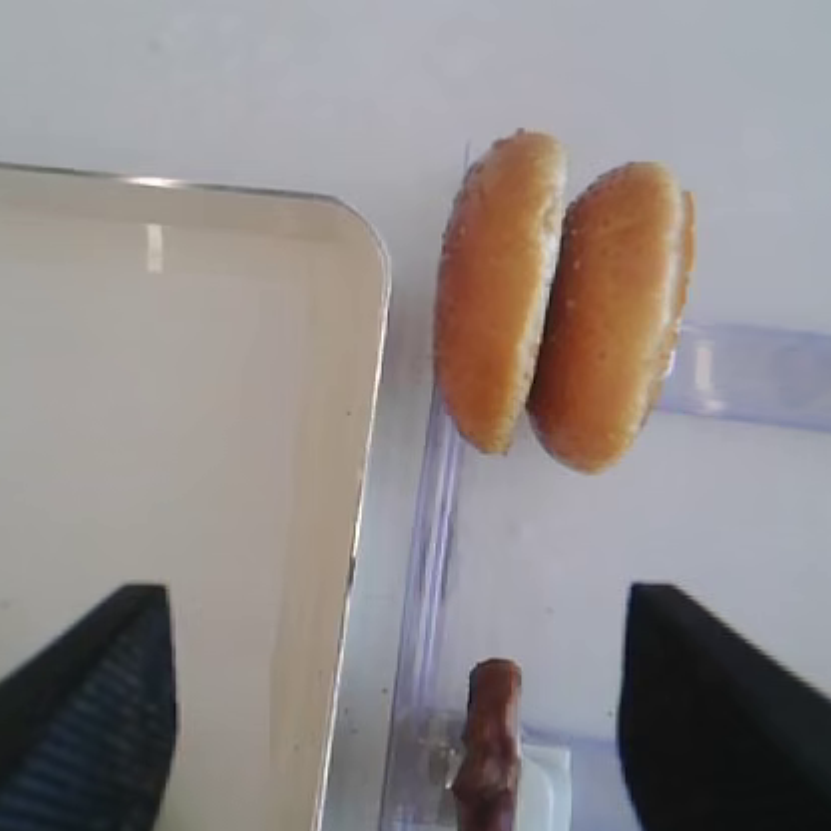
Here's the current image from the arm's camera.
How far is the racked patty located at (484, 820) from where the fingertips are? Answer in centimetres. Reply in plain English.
Right now, the racked patty located at (484, 820) is 14.8 centimetres from the gripper tips.

